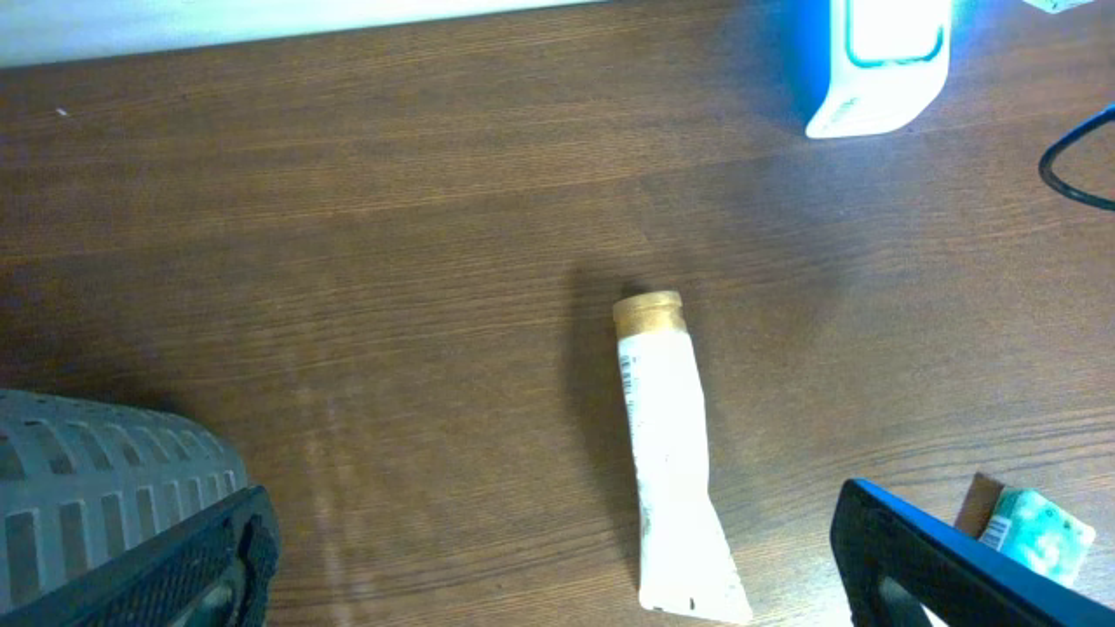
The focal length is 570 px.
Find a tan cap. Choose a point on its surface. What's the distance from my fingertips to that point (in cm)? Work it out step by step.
Where the fingertips would meet: at (554, 515), depth ≈ 9.5 cm
Tan cap: at (648, 312), depth ≈ 38.2 cm
Forward = object depth − fingertip depth = 38.2 − 9.5 = 28.7 cm
Right of the fingertips ≈ 6.0 cm
Down from the fingertips ≈ -3.5 cm
Distance = √(forward² + right² + down²) = √(28.7² + 6.0² + (-3.5)²) = 29.5 cm
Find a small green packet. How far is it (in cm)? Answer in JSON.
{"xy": [1035, 532], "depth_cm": 40.3}
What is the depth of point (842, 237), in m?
0.444
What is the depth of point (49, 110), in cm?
41.4
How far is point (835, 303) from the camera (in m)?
0.435
